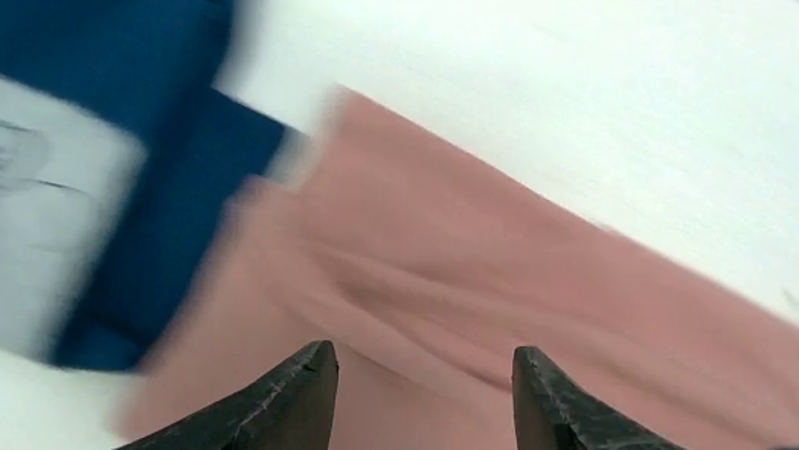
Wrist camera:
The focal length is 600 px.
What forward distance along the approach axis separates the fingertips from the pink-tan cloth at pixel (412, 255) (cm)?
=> 12.1 centimetres
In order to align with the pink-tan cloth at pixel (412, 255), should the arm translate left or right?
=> Left
